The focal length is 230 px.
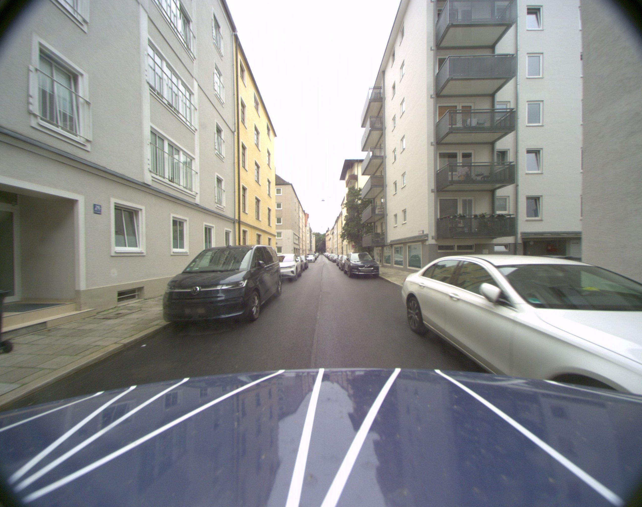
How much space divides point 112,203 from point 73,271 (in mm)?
2053

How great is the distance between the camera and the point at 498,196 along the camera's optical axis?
1314 cm

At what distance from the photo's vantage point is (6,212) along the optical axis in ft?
17.0

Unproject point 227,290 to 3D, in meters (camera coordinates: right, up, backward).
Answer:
(-1.95, -0.70, -4.63)

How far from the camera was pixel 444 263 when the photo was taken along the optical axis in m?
13.2

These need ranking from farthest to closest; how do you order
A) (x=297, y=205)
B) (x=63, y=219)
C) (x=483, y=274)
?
1. (x=297, y=205)
2. (x=63, y=219)
3. (x=483, y=274)

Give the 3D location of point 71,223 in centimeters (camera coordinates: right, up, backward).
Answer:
(-588, 75, -529)

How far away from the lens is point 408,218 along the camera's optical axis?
53.7ft

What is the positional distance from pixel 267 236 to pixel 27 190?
19.4m

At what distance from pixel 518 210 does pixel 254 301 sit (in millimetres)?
15554

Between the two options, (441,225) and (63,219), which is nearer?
(63,219)

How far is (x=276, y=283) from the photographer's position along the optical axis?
25.5 feet

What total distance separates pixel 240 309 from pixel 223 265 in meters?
3.71

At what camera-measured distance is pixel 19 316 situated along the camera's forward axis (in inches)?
186

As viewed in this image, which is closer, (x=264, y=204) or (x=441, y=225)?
(x=441, y=225)

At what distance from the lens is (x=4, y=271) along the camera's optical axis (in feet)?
17.8

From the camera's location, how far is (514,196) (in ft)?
43.1

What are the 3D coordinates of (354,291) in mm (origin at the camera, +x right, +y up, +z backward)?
(1386, -1535, -9829)

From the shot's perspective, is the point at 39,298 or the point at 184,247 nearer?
the point at 39,298

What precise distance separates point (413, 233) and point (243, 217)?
12145 mm

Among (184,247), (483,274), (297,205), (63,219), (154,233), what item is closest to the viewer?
(483,274)

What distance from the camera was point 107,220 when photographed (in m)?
6.06

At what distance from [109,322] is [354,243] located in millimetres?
39673
